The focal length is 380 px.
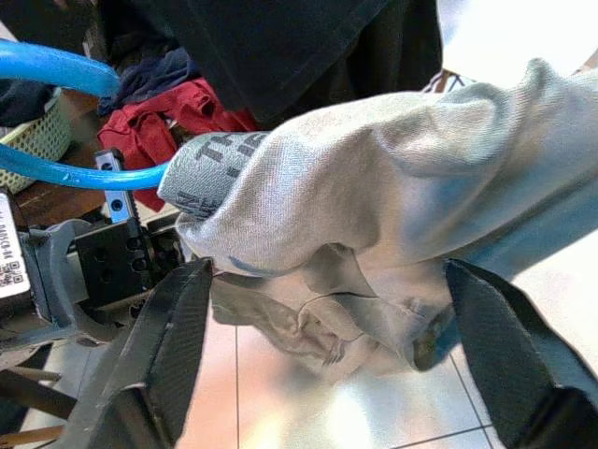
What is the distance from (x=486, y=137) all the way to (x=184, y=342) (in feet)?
0.289

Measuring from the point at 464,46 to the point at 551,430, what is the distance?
3.540 feet

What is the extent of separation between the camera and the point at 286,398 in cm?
90.6

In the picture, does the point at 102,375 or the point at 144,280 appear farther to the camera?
the point at 144,280

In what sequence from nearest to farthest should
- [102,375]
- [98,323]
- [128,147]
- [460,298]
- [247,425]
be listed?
[102,375] → [460,298] → [98,323] → [128,147] → [247,425]

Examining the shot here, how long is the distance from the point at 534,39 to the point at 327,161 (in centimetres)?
106.4

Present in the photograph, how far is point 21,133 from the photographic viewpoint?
62.5cm

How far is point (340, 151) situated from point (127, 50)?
86.1 centimetres

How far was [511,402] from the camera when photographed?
7.9 cm

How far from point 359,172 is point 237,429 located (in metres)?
0.956

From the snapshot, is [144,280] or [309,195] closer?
[309,195]

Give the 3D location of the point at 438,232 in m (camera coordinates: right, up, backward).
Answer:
(0.046, -0.005, -0.124)

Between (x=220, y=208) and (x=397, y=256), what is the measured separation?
7.0 centimetres

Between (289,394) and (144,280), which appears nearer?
(144,280)

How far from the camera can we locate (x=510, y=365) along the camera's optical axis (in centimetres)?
8.0

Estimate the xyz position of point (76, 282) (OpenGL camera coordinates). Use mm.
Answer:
(-102, -29, -171)

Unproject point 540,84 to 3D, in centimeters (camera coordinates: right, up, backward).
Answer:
(6.0, 3.3, -9.2)

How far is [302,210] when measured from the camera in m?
0.097

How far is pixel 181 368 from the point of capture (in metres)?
0.080

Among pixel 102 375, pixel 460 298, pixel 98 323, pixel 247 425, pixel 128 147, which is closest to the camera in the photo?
pixel 102 375

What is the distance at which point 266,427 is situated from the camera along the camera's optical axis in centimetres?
88.0

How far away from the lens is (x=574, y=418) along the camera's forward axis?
66 millimetres

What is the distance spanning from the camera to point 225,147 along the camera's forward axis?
116mm
